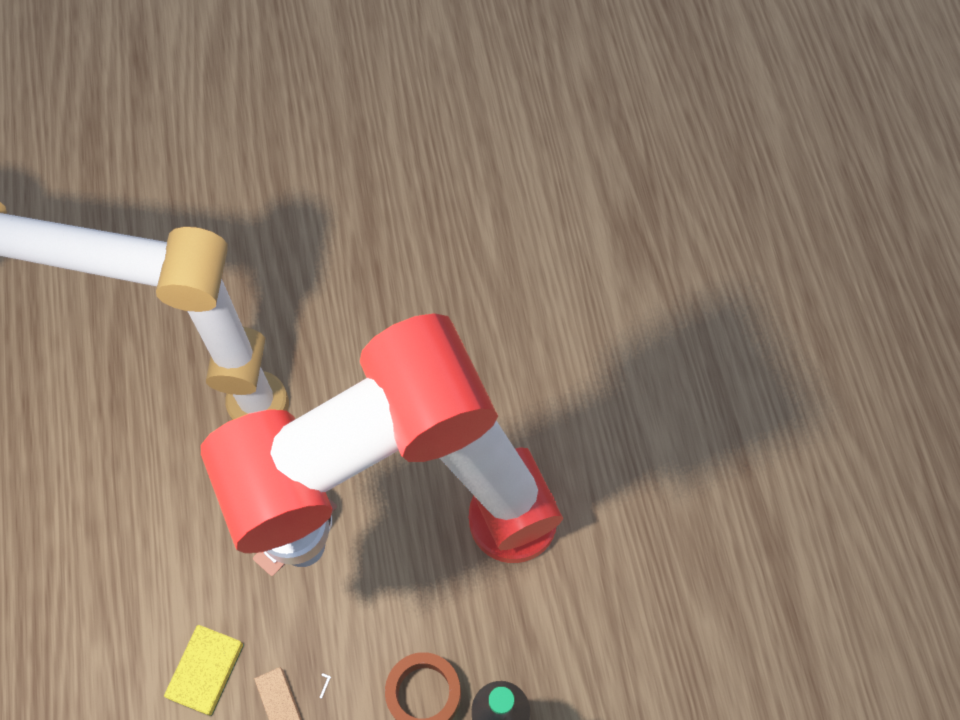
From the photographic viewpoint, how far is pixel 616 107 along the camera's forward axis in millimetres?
2054

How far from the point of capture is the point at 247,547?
3.767 ft

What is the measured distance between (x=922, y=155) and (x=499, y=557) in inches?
41.38

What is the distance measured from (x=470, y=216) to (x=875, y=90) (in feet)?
2.574

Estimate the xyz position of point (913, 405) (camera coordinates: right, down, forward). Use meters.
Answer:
(0.697, 0.073, 1.815)

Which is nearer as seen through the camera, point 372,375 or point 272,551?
point 372,375

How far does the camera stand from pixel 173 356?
186.3cm

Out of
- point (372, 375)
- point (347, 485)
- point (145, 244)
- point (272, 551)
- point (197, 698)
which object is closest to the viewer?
point (372, 375)

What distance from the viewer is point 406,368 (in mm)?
1094

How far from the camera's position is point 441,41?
2118 mm

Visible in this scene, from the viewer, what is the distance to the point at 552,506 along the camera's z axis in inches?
63.10

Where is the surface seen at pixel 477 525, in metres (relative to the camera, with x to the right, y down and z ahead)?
(-0.004, 0.250, 1.707)

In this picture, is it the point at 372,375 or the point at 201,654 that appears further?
the point at 201,654

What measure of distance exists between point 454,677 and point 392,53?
1.148 meters

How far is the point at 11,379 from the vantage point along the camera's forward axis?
6.066 ft

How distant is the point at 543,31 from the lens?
2.125 metres

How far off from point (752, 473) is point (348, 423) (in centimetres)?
87.1

